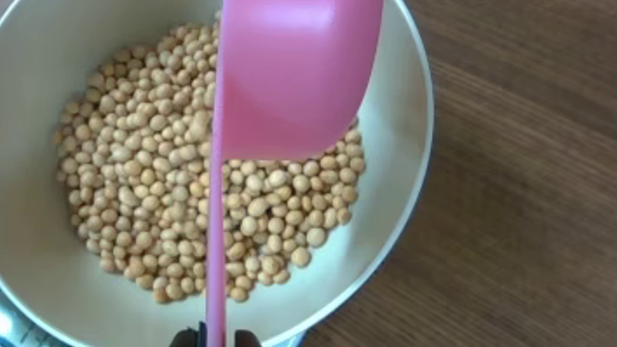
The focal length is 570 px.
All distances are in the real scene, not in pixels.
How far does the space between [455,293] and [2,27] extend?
222mm

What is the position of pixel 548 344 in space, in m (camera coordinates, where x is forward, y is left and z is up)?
(0.258, -0.098, -0.071)

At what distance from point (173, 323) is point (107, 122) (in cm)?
9.1

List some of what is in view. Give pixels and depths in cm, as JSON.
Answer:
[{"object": "bowl", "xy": [14, 65], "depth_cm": 21.1}, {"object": "pink scoop", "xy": [302, 13], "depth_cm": 10.9}]

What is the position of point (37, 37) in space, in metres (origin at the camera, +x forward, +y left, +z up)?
(0.216, 0.111, 0.056)

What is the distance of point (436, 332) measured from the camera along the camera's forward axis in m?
0.262

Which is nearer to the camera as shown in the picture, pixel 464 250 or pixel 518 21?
pixel 464 250

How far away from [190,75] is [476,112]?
0.454ft

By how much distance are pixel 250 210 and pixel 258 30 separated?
0.420 feet

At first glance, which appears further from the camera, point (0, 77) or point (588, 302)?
point (588, 302)

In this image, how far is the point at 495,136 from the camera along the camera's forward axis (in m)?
0.282

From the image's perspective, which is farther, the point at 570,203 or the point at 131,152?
the point at 570,203

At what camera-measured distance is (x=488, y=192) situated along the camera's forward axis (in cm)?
27.6

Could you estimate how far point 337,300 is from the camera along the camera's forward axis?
16.8cm

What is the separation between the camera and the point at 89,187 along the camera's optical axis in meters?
0.231

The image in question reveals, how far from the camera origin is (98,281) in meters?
0.218

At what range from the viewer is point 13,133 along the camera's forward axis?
21.3cm

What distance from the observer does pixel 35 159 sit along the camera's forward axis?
224 millimetres
